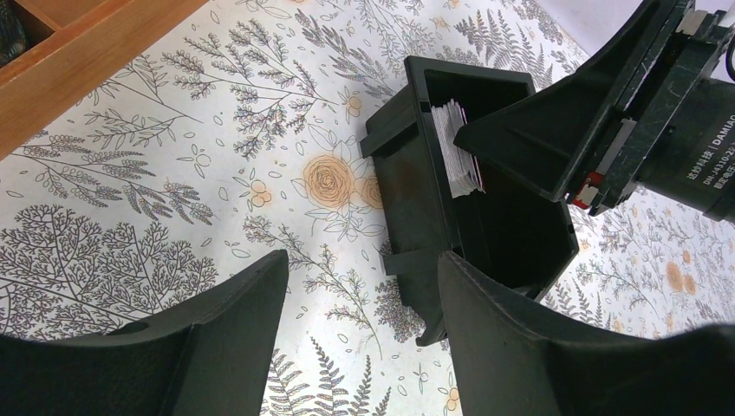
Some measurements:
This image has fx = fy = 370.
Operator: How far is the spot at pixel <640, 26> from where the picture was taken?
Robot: Its depth is about 6.6 in.
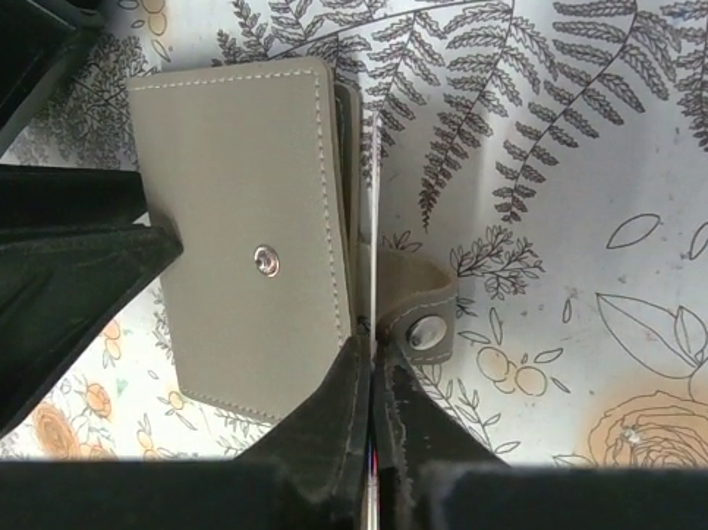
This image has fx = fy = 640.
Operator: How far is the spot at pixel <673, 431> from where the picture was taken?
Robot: Its depth is about 5.5 in.
